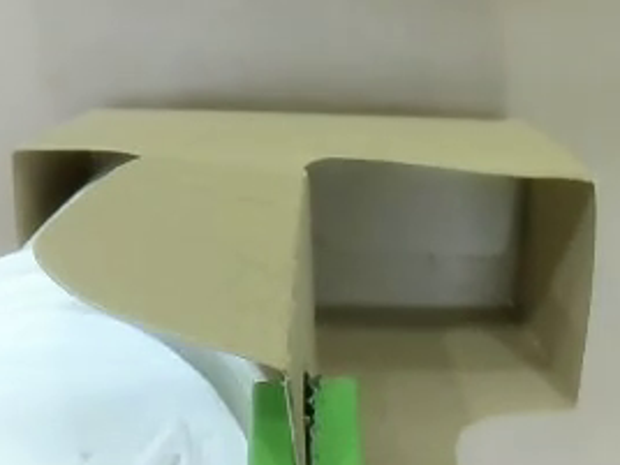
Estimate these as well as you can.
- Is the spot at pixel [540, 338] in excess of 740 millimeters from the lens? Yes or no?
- no
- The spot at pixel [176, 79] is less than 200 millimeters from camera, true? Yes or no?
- no
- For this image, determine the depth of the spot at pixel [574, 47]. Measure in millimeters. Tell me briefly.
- Looking through the camera, the spot at pixel [574, 47] is about 352 millimeters away.
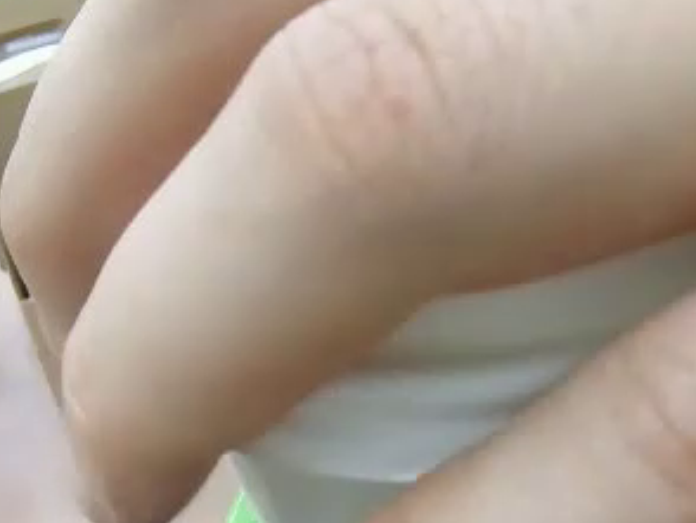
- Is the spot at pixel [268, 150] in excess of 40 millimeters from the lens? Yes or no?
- yes
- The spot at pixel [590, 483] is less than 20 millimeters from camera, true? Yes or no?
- no
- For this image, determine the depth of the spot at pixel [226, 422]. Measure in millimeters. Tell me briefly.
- Looking through the camera, the spot at pixel [226, 422] is about 74 millimeters away.
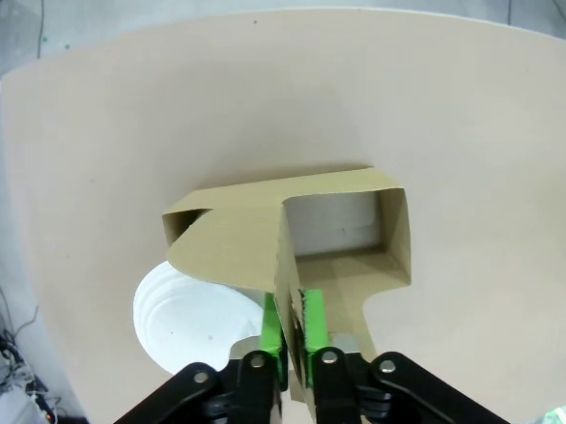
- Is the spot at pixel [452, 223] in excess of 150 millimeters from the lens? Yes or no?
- yes
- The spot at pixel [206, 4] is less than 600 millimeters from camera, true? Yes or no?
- no
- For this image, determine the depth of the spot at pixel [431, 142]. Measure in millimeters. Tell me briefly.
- Looking through the camera, the spot at pixel [431, 142] is about 328 millimeters away.
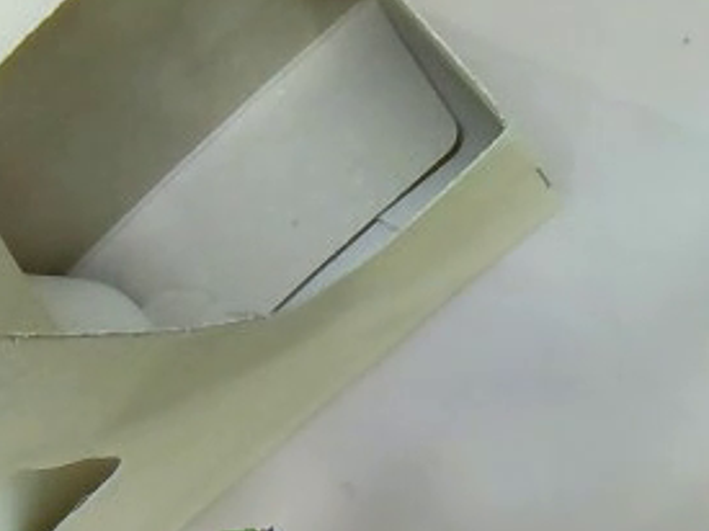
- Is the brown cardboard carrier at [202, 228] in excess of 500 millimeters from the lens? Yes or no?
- no
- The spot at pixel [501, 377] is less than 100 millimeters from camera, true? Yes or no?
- no
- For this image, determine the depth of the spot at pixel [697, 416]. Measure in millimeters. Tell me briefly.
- Looking through the camera, the spot at pixel [697, 416] is about 225 millimeters away.
